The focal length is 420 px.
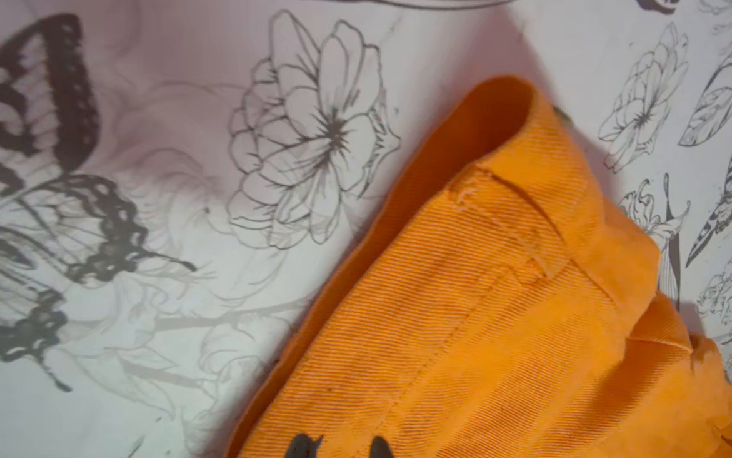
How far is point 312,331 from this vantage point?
143mm

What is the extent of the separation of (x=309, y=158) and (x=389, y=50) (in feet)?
0.126

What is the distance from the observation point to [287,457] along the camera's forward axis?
8.6cm

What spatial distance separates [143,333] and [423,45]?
0.378 feet

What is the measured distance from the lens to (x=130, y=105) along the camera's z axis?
3.73 inches

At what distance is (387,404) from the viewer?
0.505 ft

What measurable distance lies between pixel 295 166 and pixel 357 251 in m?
0.036

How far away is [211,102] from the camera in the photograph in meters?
0.104

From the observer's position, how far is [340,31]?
11.5 centimetres

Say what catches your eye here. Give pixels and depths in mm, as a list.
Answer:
- ribbed orange waistband cloth [510,342]: 175 mm

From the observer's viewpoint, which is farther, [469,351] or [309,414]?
[469,351]

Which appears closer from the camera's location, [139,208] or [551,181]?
[139,208]

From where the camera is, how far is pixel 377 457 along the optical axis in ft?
0.281

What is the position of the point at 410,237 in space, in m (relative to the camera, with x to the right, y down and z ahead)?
(0.014, 0.002, 0.136)

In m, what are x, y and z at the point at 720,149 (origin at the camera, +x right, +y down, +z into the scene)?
(0.220, -0.046, 0.274)

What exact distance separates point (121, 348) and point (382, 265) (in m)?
0.079

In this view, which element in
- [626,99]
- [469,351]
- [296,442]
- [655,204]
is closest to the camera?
[296,442]

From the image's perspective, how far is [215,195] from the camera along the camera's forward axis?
0.113 metres
